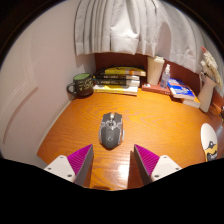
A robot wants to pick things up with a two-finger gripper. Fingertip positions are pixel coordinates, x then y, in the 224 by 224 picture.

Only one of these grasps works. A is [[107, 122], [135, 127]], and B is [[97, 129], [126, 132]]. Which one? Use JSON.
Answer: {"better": "B", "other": "finger_hits_object"}

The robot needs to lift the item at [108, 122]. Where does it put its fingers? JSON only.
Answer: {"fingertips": [[97, 127], [127, 132]]}

